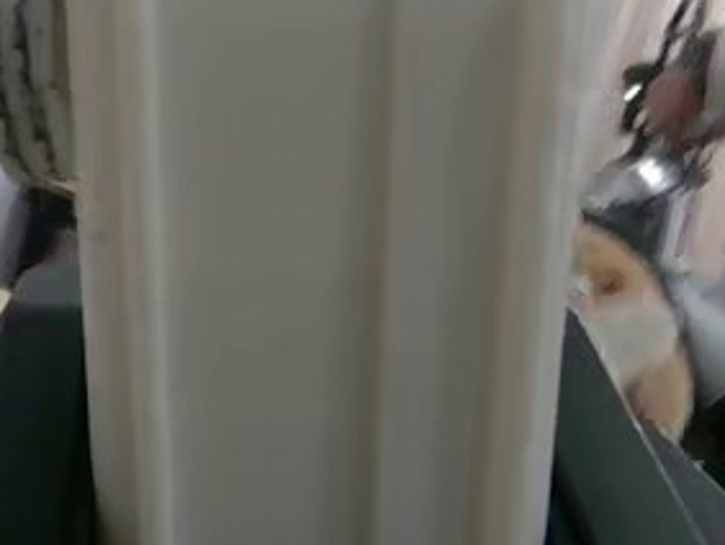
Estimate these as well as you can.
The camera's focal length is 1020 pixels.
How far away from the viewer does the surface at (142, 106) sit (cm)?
5.6 centimetres
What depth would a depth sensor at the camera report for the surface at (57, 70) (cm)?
6.3 centimetres
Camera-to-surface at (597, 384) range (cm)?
7.5 centimetres
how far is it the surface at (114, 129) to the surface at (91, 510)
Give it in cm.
2.3 centimetres
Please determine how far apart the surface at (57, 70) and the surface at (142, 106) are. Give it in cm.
1.1 centimetres
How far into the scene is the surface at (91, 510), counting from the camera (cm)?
6.0 centimetres
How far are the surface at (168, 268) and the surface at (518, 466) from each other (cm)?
2.3 centimetres
